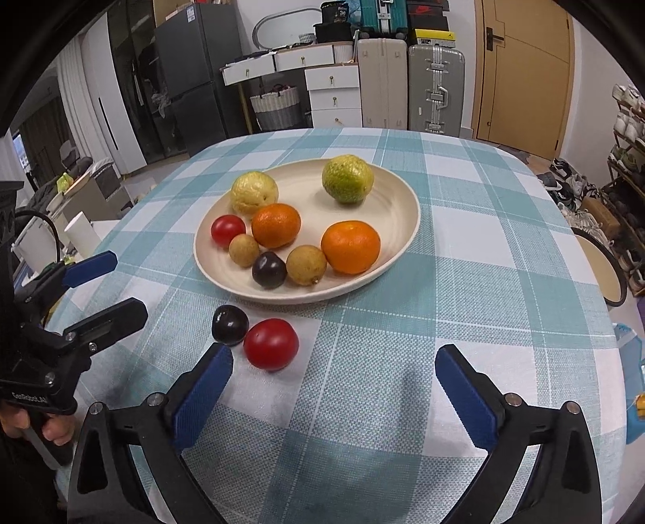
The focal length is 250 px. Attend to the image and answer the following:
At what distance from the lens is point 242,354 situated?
148 mm

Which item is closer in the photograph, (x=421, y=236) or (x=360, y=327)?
(x=360, y=327)

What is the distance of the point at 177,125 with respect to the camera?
2141 mm

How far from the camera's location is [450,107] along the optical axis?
1.33 meters

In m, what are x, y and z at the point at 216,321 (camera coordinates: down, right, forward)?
(0.027, -0.074, 0.141)

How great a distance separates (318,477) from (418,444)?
0.181 ft

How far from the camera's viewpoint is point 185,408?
6.2cm

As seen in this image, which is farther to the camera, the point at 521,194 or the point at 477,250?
the point at 521,194

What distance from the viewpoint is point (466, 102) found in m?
1.79

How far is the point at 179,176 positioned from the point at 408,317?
479mm

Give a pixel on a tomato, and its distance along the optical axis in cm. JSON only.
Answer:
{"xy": [271, 344], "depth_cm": 12.6}

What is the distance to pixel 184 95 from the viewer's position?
167.8 centimetres

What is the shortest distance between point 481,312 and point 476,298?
13 mm

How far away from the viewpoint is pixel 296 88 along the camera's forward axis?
1632mm

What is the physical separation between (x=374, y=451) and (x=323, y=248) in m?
0.13

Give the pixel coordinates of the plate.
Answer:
[407,226]

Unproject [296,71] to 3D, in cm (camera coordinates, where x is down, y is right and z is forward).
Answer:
(-183.9, -33.2, 160.9)

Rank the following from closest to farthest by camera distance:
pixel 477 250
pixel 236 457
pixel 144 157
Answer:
pixel 236 457 < pixel 477 250 < pixel 144 157

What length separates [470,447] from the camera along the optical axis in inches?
3.80
